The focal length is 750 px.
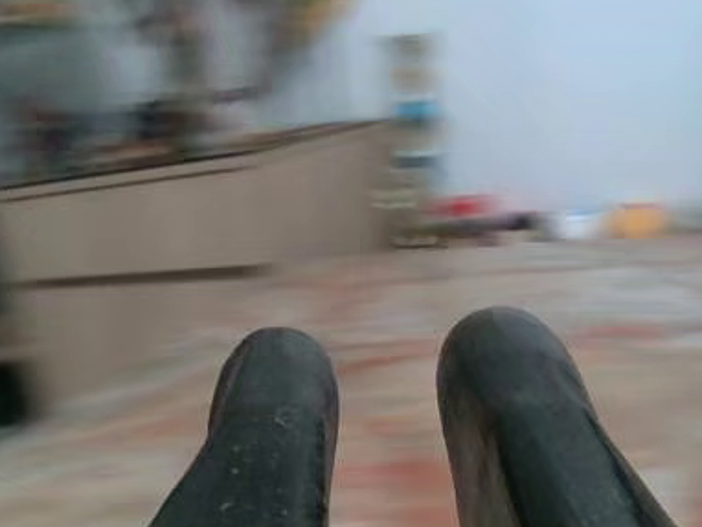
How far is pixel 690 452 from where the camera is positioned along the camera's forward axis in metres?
0.393

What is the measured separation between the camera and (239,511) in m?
0.061

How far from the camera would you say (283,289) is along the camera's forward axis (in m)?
0.883

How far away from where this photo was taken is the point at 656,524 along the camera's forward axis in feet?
0.204

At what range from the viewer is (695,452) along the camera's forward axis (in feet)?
1.288

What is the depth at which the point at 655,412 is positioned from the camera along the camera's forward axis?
443mm

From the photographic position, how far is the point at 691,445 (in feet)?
1.310

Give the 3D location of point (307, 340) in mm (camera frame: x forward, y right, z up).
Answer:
(103, -6, -11)

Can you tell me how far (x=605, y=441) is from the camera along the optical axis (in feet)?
0.236

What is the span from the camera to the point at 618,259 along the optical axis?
0.886m
